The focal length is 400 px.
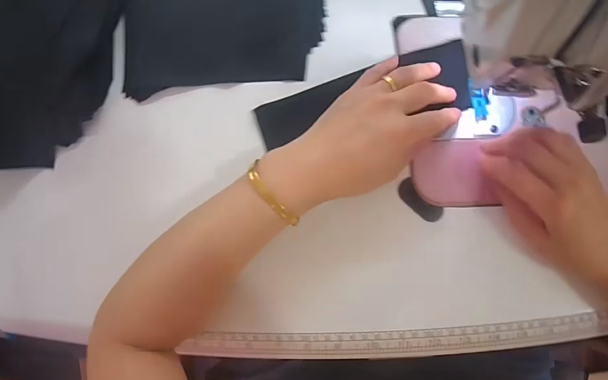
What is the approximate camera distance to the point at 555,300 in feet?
0.89

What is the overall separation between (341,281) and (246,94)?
18.7 centimetres

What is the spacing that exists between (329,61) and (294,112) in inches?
2.26

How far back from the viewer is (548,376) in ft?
1.37

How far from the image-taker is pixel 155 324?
0.26 m

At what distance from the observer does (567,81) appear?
0.556 feet

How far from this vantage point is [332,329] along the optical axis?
1.016ft

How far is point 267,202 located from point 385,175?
82 millimetres

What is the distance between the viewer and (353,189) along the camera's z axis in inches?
10.74

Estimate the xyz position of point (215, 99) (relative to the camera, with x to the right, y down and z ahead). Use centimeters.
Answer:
(-8.3, -8.6, 36.7)

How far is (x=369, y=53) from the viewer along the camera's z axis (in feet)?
1.14

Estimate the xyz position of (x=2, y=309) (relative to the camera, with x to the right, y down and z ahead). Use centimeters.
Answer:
(-37.4, 13.7, 37.8)

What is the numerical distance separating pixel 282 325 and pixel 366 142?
0.535ft

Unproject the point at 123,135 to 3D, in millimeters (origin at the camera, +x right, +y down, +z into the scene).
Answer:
(-182, -58, 378)

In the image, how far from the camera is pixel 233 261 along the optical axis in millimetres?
274

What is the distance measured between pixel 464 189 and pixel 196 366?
0.56m

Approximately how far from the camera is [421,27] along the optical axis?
34.4 cm
